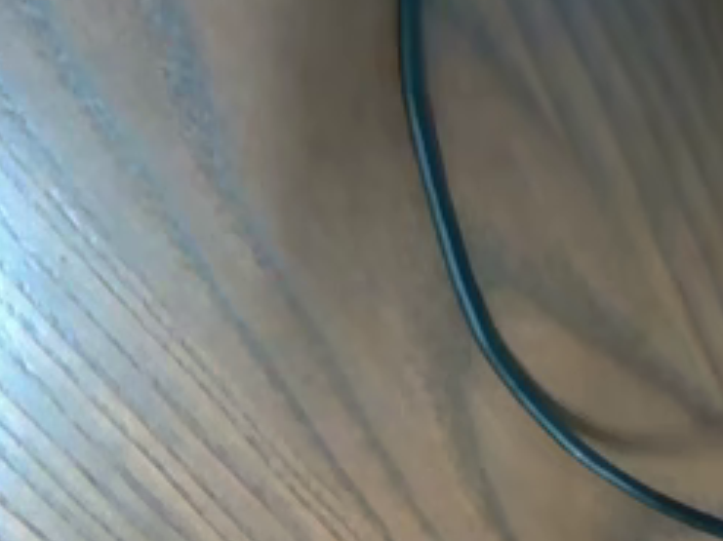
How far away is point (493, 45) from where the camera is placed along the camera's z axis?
0.217 meters

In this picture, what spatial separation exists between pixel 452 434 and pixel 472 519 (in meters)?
0.027

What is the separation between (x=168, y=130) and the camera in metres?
0.209

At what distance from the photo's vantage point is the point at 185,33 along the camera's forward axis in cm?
20.5

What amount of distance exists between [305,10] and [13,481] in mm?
123

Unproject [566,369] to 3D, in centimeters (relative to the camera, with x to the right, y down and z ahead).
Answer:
(5.4, 2.6, 24.3)

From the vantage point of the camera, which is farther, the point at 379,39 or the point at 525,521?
the point at 525,521

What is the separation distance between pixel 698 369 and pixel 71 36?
17.3 cm

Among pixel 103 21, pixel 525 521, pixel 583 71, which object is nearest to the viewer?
pixel 103 21

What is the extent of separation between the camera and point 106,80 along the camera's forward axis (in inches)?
8.05

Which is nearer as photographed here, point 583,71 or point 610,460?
point 583,71

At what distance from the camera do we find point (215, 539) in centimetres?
23.6

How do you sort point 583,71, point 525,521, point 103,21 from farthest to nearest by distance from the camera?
point 525,521
point 583,71
point 103,21

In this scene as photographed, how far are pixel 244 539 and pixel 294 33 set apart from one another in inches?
4.77

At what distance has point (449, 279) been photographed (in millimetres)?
230

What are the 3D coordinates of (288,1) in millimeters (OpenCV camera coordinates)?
(-14, -56, 207)

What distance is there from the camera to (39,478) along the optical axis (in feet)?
0.735

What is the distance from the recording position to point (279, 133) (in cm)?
21.4

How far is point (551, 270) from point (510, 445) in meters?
0.048

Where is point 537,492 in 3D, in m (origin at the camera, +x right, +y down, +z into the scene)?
(0.048, 0.061, 0.251)

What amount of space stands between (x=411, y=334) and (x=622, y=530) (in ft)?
0.295

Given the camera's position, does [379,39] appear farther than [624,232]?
No

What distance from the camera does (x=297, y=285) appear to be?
8.80 inches
